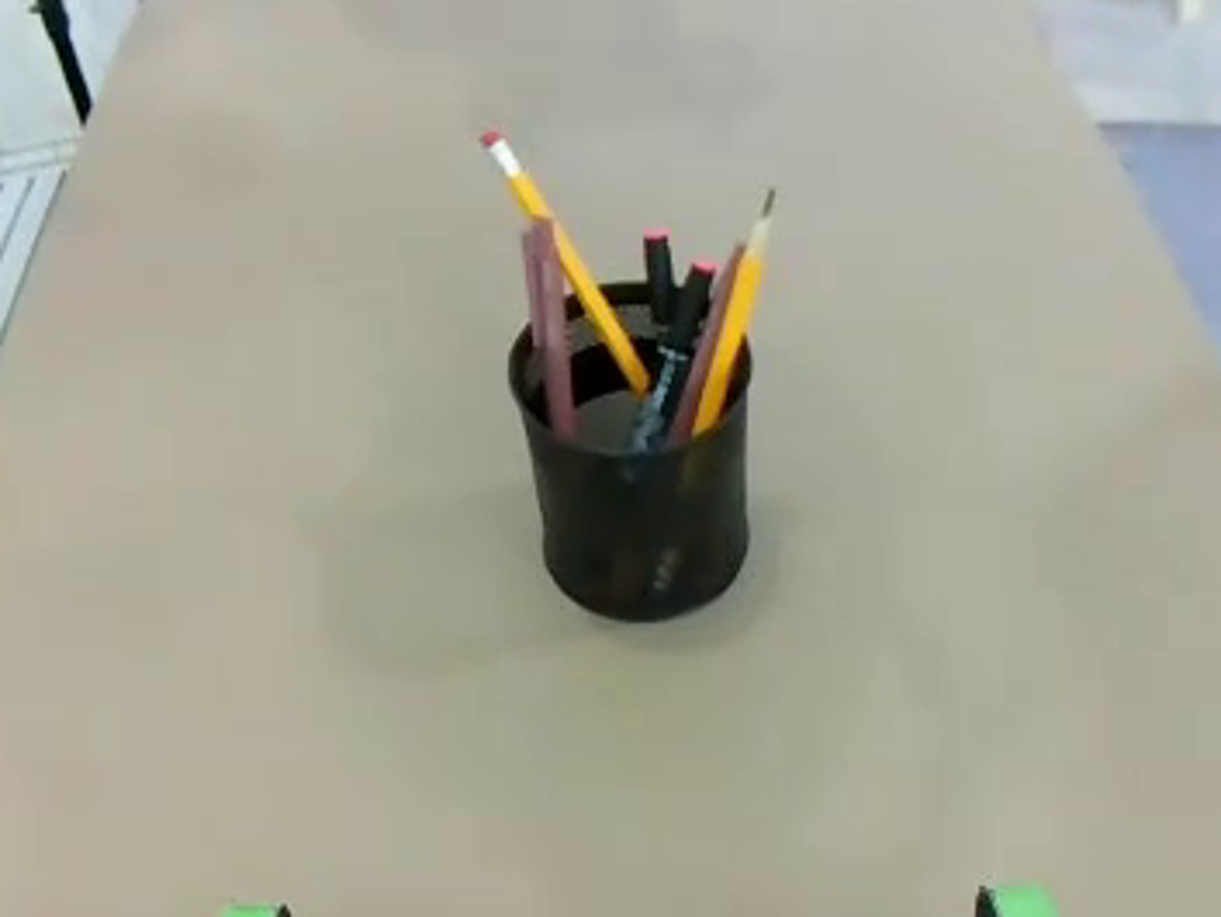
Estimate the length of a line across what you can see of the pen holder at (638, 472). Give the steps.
Physical span ≈ 7.3 cm
Edge pixels: (530, 461), (741, 461)
Span in the image = 741 - 530 = 211 px
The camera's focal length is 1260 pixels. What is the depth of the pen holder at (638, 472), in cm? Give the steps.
Distance from the camera = focal length × physical span / span in the image = 1260 × 7.3 / 211 = 43.6 cm
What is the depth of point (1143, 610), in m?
0.463
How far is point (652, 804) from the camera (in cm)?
43.3
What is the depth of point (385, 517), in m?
0.516
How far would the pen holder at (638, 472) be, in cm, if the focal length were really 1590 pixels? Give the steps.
Distance from the camera = focal length × physical span / span in the image = 1590 × 7.3 / 211 = 55.0 cm
